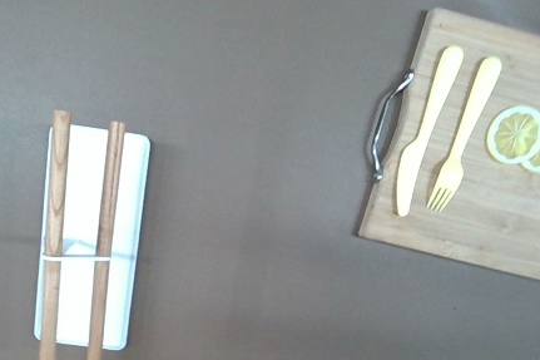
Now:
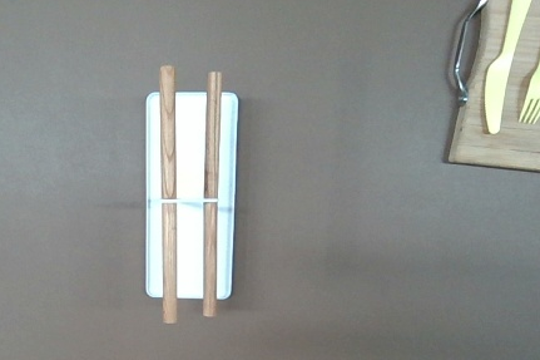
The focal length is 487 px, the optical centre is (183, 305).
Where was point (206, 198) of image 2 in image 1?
[97, 256]
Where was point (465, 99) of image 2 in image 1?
[379, 177]
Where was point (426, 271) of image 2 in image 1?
[326, 341]
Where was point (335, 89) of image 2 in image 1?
[253, 147]
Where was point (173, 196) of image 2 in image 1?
[58, 253]
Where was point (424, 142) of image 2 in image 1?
[336, 213]
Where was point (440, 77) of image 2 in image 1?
[358, 150]
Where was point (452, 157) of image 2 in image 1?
[362, 232]
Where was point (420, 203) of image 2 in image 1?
[326, 273]
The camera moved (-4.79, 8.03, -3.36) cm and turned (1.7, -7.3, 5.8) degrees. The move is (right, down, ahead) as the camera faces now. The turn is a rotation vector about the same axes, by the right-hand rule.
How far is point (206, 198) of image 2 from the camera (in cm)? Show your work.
Match in image 1: (97, 256)
Lens distortion: small
Without the rotation = (97, 256) rotated by (-1.7, 7.3, -5.8) degrees = (156, 277)
Disparity in y = 277 - 198 = 79 px
Pixels from centre = 277 - 305 = -28 px
Depth = (focal length * move down - pixels from centre * move ahead) / disparity = (487 * 8.03 - (-28) * (-3.36)) / 79 = (3910.61 - 94.08) / 79 = 3816.53 / 79 = 48.3 cm
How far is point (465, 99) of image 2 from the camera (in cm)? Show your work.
Match in image 1: (379, 177)
Lens distortion: small
Without the rotation = (379, 177) rotated by (-1.7, 7.3, -5.8) degrees = (439, 162)
Disparity in y = 162 - 99 = 63 px
Pixels from centre = 162 - 305 = -143 px
Depth = (focal length * move down - pixels from centre * move ahead) / disparity = (487 * 8.03 - (-143) * (-3.36)) / 63 = (3910.61 - 480.48) / 63 = 3430.13 / 63 = 54.4 cm
